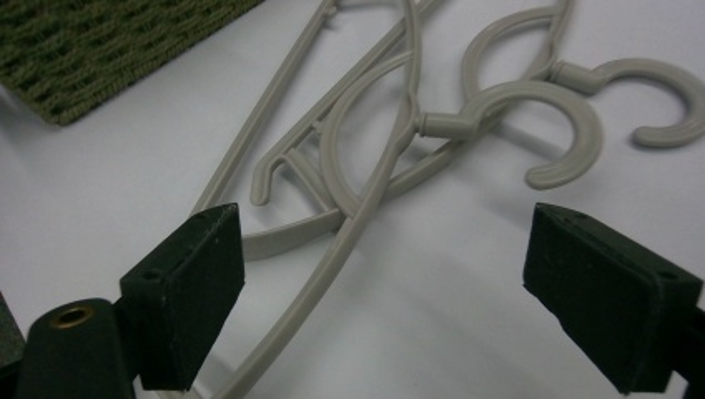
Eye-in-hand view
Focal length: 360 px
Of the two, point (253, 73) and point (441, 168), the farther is point (253, 73).
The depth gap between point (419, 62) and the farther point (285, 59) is 4.0 centimeters.
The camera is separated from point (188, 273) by 6.9 centimeters.
